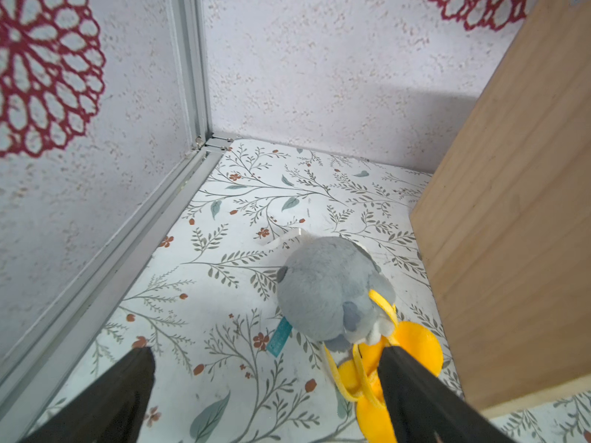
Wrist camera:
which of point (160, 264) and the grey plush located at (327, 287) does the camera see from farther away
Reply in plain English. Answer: Point (160, 264), it's more distant.
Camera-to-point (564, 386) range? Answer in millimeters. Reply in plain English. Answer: Roughly 143 millimetres.
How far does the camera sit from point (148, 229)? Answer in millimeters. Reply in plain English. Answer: About 288 millimetres.
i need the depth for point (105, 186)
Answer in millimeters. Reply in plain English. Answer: 268 millimetres from the camera.
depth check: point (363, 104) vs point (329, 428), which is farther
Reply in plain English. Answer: Point (363, 104).
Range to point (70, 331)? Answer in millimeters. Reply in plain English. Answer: It's 197 millimetres away.
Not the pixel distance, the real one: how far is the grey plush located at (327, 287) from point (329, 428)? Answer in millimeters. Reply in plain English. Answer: Just about 86 millimetres.
